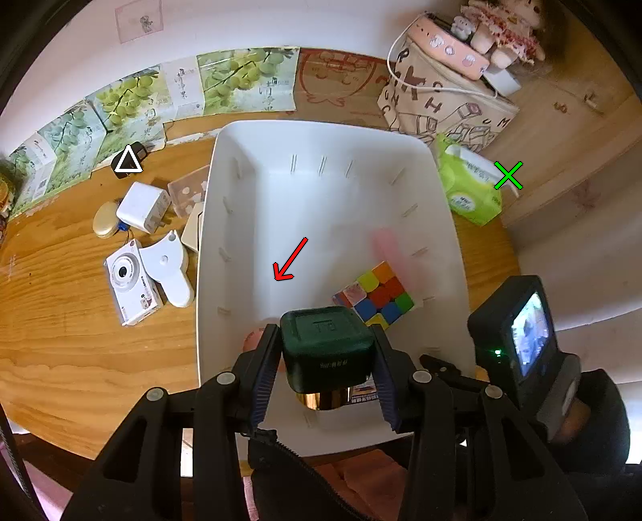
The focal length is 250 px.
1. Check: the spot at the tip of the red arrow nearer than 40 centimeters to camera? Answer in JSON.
{"estimate": true}
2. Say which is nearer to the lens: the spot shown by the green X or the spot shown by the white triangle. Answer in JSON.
{"estimate": "spot shown by the white triangle"}
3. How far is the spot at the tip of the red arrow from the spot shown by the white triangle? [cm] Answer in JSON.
{"estimate_cm": 28.7}
